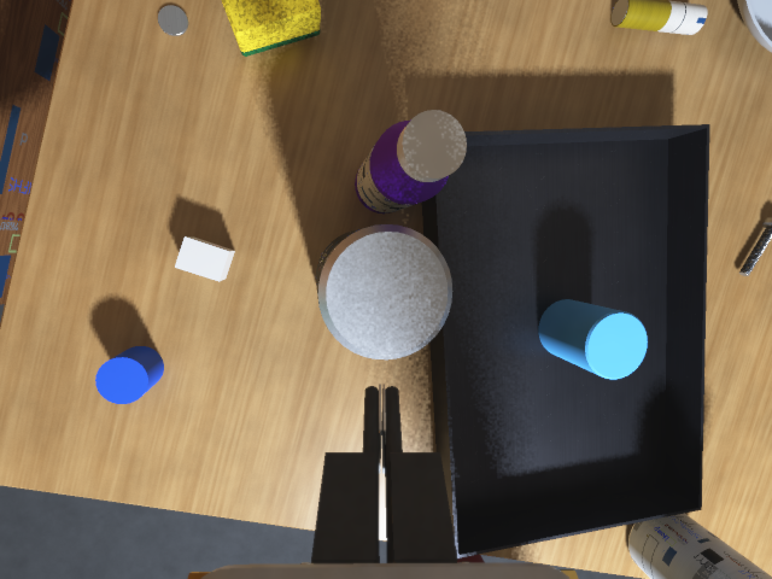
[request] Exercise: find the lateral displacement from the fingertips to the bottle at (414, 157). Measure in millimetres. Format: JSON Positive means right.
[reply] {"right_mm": 16}
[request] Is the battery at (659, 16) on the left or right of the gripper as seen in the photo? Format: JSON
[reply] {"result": "right"}
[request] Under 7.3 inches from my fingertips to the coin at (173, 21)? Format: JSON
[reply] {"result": false}
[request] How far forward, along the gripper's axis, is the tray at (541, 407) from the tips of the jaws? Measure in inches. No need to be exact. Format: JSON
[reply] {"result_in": 6}
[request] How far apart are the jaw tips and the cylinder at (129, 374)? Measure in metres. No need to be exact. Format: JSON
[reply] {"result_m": 0.21}
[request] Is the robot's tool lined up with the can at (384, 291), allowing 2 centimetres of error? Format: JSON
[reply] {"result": true}
